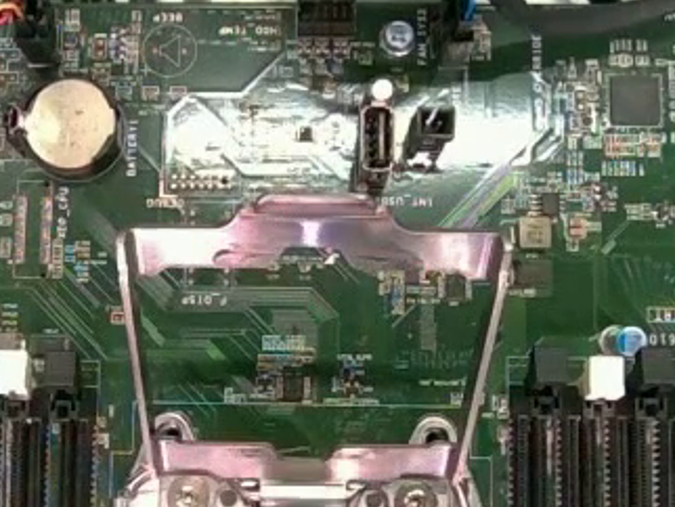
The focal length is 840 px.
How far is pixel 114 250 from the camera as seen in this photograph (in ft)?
0.585

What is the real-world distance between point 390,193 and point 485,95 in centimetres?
3.2

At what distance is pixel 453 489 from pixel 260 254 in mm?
63

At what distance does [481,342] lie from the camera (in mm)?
177

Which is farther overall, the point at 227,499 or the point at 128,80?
the point at 128,80

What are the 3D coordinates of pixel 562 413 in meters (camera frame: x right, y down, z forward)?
(0.046, 0.033, 0.173)

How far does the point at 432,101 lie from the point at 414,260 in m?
0.036

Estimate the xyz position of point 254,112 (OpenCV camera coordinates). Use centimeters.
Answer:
(-1.9, -3.1, 18.6)

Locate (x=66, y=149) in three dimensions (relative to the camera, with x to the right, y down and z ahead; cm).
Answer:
(-5.8, -2.2, 17.5)

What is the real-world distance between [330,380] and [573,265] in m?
0.058

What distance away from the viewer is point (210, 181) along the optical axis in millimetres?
182

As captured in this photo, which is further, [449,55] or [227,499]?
[449,55]

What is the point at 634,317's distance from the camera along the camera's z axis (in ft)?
0.602

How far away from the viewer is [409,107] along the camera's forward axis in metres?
0.189

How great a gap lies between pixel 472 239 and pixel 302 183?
1.50 inches

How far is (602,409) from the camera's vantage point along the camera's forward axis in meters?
0.173

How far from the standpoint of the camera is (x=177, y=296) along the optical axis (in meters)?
0.177

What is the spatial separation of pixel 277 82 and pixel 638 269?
88 mm

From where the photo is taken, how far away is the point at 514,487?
0.173 m

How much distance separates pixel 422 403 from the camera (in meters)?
0.177
